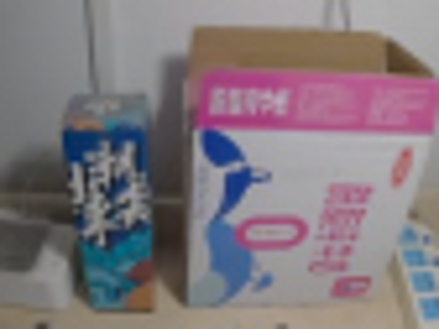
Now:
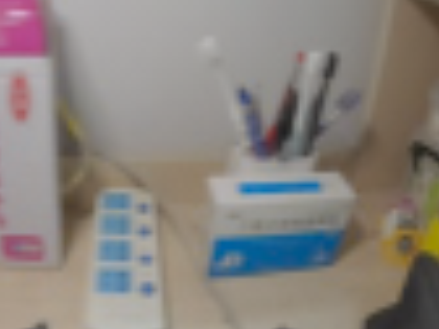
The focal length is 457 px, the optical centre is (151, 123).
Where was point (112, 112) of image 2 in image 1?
hidden
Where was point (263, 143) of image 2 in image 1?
out of view
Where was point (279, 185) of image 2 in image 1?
out of view
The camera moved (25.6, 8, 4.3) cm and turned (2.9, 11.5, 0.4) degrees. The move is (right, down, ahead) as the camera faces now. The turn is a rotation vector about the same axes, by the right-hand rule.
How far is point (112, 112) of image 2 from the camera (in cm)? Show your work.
Same point in image 1: hidden, so can't triangulate
Estimated depth ≈ 59.8 cm
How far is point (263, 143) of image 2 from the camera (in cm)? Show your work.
Same point in image 1: out of view, so can't triangulate
Estimated depth ≈ 44.7 cm
